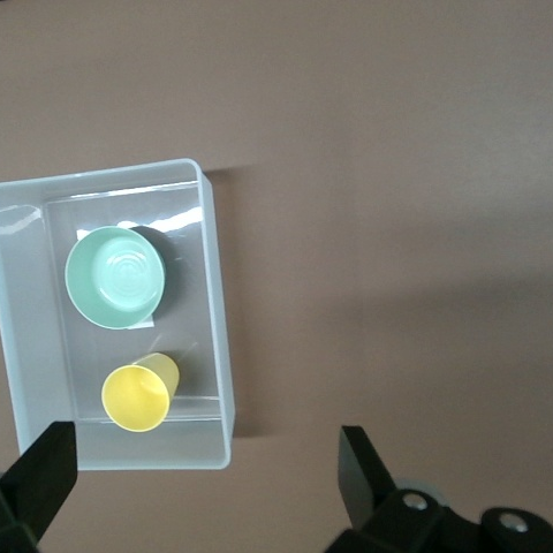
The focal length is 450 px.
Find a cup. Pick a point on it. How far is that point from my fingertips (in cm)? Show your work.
Where the fingertips would meet: pixel (209, 450), depth ≈ 16.4 cm
Cup: pixel (137, 392), depth ≈ 53.9 cm
Ahead = object depth - fingertip depth = 53.9 - 16.4 = 37.5 cm
Right of the fingertips ≈ -11.0 cm
Down from the fingertips ≈ 7.2 cm
Total distance = sqrt(ahead^2 + right^2 + down^2) = sqrt(37.5^2 + (-11.0)^2 + 7.2^2) = 39.7 cm
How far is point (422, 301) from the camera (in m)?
0.512
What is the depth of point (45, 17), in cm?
53.3
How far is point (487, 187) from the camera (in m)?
0.489
